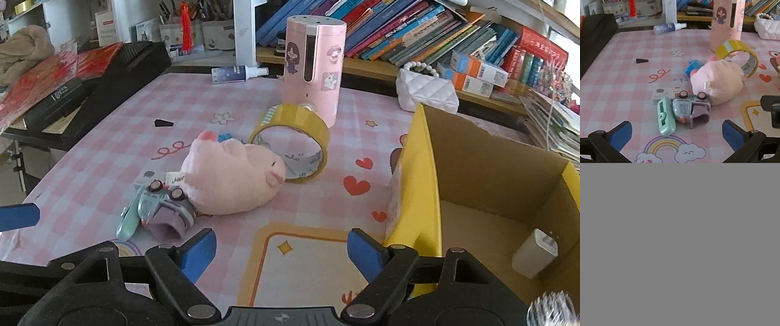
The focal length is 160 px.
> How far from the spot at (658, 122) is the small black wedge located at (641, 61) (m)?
They're about 0.20 m apart.
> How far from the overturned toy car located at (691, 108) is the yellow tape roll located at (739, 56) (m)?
They're about 0.26 m apart.
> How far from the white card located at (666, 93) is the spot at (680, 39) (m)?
They're about 0.27 m apart.
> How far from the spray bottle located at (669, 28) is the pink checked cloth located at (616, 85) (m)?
They're about 0.29 m apart.
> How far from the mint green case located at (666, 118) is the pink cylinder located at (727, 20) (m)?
They're about 0.28 m apart.
